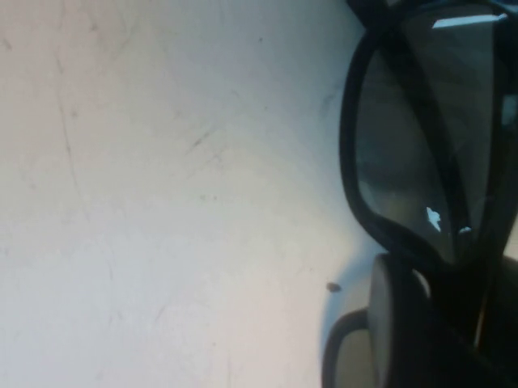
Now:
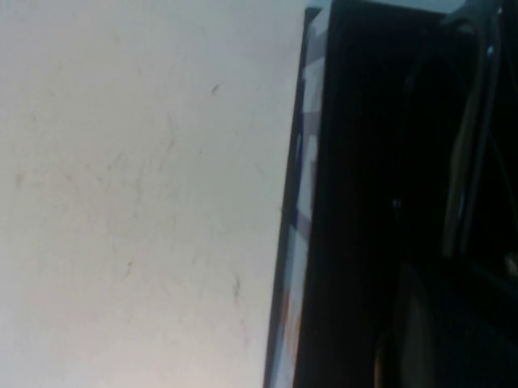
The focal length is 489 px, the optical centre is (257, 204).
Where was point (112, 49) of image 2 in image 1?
out of view
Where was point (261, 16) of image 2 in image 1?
out of view
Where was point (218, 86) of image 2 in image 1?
out of view
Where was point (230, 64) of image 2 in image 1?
out of view
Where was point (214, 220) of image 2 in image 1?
out of view
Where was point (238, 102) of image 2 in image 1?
out of view
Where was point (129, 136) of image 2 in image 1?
out of view
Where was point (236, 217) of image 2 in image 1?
out of view
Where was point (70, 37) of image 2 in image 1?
out of view
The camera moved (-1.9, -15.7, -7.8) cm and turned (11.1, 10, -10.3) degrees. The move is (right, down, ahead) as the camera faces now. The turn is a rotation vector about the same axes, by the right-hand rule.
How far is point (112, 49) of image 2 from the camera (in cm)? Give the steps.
In image 1: out of view, so can't triangulate
Depth by eye: about 18.1 cm
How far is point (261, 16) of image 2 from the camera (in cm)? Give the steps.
In image 1: out of view, so can't triangulate
Depth by eye: about 18.4 cm
